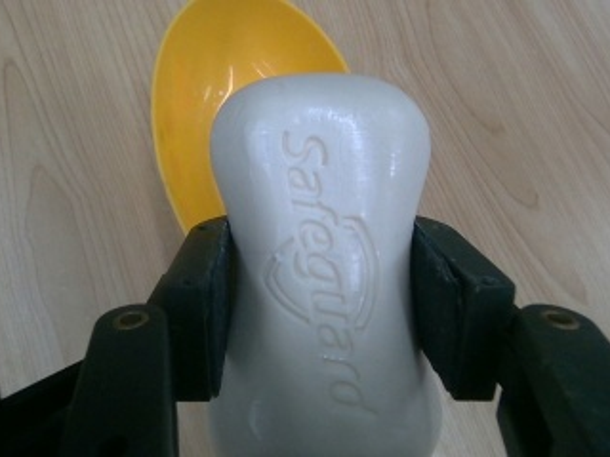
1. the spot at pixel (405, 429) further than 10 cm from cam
Nope.
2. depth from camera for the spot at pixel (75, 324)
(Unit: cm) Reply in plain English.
From the lens, the spot at pixel (75, 324) is about 17.4 cm away.
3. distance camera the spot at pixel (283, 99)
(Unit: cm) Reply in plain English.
In camera coordinates, the spot at pixel (283, 99) has a depth of 8.2 cm.
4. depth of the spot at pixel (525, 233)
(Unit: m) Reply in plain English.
The estimated depth of the spot at pixel (525, 233) from the camera is 0.208 m.
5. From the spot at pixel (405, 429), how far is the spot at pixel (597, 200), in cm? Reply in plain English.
The segment joining the spot at pixel (405, 429) and the spot at pixel (597, 200) has a length of 19.4 cm.
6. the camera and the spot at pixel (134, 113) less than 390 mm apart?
Yep.
